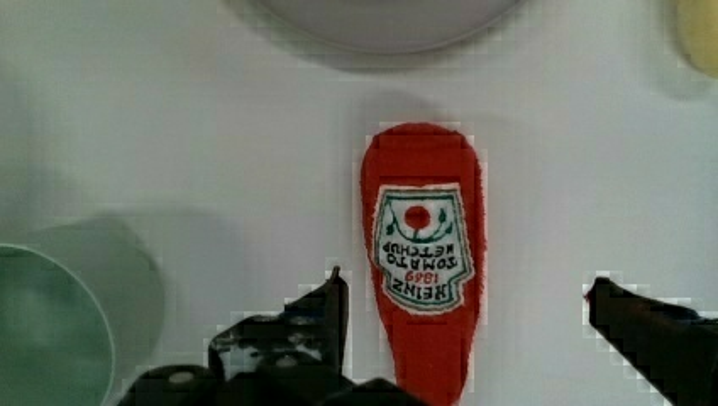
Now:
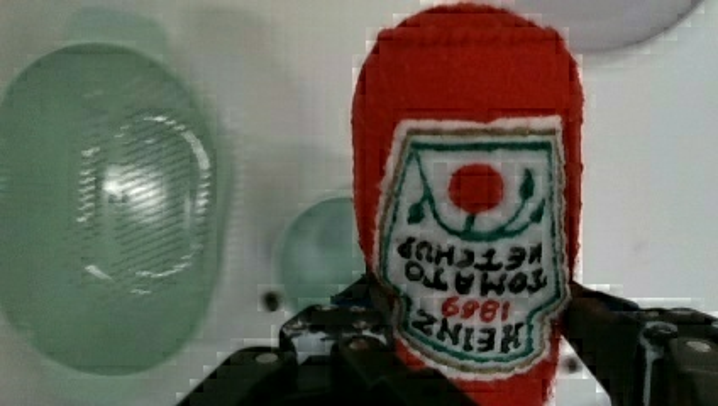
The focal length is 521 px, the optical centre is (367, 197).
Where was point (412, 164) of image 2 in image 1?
moved
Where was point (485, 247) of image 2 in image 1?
moved
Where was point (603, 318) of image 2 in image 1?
on the gripper
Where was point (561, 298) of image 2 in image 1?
moved
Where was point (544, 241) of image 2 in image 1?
moved
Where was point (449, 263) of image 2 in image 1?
moved
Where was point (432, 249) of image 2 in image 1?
moved
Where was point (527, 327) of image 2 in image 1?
moved
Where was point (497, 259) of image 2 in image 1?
moved
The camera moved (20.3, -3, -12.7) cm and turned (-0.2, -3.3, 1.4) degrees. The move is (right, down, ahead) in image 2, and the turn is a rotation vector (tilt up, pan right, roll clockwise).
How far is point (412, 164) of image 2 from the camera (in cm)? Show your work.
In image 1: it moved, so can't triangulate
Depth by eye: about 13.6 cm
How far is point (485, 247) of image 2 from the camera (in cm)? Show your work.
In image 1: it moved, so can't triangulate
Depth by eye: about 13.7 cm
